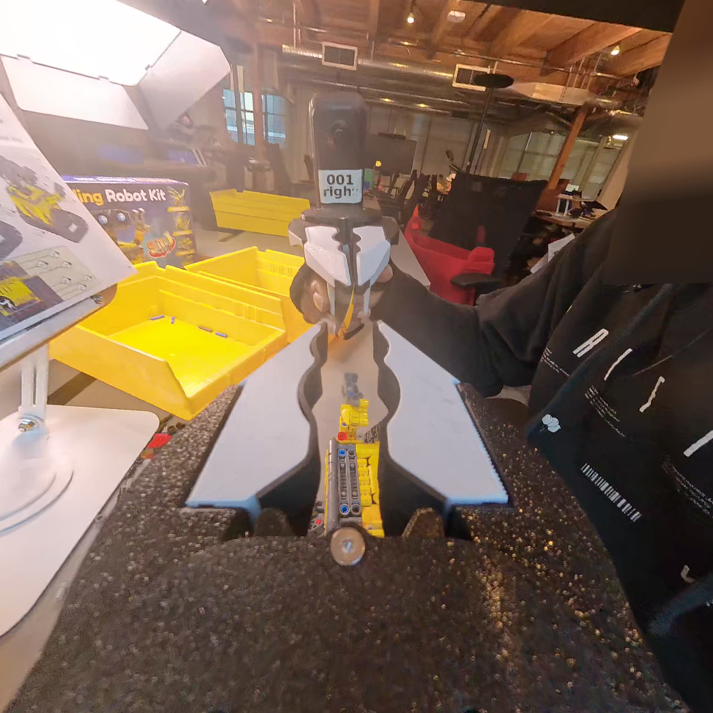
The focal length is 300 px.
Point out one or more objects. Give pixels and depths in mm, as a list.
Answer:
- white stand (58,482): 288 mm
- thin yellow strip (350,313): 189 mm

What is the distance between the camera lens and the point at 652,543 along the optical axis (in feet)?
0.674

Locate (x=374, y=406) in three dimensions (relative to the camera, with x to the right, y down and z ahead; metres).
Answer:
(0.027, 0.075, 0.447)

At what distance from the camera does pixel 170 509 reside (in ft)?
0.200

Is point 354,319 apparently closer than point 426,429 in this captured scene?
No

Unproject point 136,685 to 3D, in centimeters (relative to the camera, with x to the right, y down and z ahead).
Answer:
(-2.8, 4.2, 3.8)

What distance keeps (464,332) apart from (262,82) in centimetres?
625.5

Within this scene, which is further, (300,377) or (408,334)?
(408,334)

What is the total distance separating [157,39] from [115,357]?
0.503 m

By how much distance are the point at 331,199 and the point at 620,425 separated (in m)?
0.312

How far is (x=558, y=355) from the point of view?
31.4 centimetres

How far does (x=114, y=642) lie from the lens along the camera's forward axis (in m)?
0.042

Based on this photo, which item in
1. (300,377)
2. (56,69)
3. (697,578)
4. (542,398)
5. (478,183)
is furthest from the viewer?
(478,183)

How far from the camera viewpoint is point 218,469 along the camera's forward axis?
69 mm

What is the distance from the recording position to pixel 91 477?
301 mm

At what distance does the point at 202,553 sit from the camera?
0.052m

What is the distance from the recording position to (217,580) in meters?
0.048

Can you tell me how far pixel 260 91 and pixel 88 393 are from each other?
606.9 centimetres
